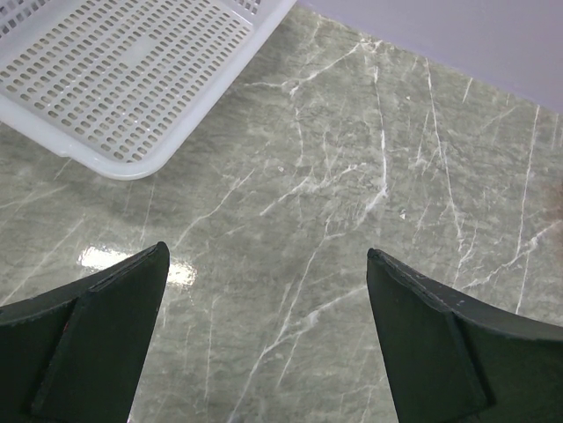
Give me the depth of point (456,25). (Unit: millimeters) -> 512 mm.
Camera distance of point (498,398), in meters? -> 0.062 m.
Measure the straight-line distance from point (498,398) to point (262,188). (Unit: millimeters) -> 362 mm.
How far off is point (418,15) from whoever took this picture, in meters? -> 0.506 m.
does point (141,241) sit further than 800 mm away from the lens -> No.
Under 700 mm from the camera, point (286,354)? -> Yes.
